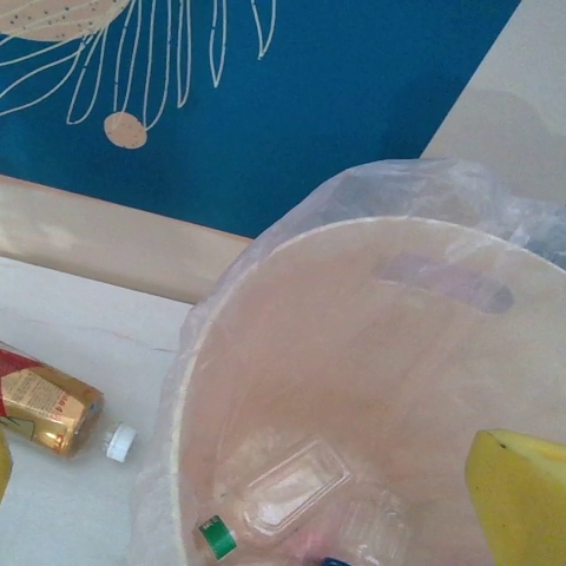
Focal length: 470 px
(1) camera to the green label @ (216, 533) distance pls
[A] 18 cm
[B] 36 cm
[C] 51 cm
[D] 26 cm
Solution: B
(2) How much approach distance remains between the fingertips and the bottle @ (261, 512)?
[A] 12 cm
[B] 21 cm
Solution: B
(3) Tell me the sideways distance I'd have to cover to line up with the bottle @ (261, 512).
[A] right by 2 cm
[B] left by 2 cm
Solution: A
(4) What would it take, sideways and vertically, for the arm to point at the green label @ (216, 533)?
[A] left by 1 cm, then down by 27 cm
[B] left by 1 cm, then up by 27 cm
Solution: A
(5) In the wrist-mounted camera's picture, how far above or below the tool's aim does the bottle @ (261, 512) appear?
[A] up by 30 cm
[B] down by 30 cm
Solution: B
